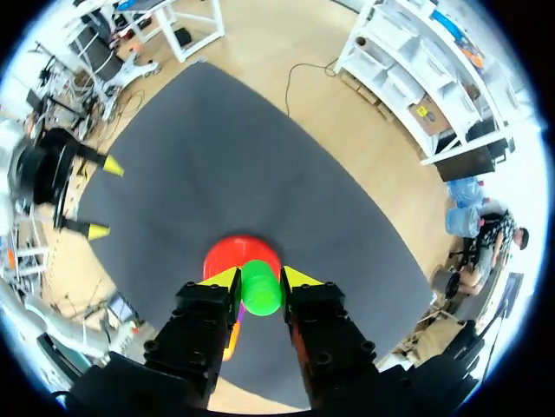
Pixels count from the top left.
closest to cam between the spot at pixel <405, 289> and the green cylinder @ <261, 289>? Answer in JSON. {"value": "green cylinder @ <261, 289>"}
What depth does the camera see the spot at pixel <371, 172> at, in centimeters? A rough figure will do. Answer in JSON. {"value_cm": 116}
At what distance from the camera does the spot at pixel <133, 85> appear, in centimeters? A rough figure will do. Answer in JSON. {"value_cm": 120}
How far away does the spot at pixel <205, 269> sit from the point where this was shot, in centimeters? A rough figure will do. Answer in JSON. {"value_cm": 36}
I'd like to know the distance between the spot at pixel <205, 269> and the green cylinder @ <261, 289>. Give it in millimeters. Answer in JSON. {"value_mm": 310}
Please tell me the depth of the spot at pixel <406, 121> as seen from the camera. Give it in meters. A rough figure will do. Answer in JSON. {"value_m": 1.01}
